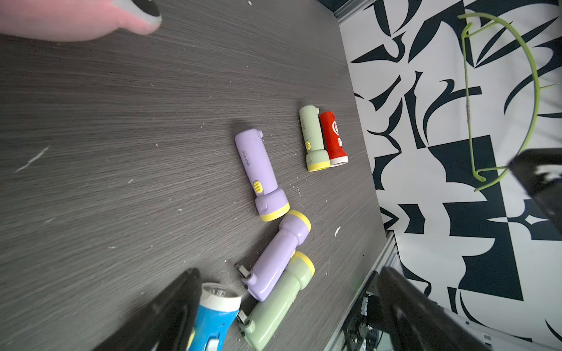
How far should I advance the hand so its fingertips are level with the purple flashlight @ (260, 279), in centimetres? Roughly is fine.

~10 centimetres.

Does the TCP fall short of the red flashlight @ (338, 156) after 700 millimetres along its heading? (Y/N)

N.

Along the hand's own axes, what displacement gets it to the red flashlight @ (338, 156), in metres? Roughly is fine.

Right by 0.11 metres; down by 0.08 metres; forward by 0.33 metres.

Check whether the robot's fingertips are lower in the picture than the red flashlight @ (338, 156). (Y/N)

Y.

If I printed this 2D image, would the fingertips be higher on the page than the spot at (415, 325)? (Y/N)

Y.

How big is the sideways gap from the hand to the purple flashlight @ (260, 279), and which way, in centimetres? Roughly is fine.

Left by 3 centimetres.

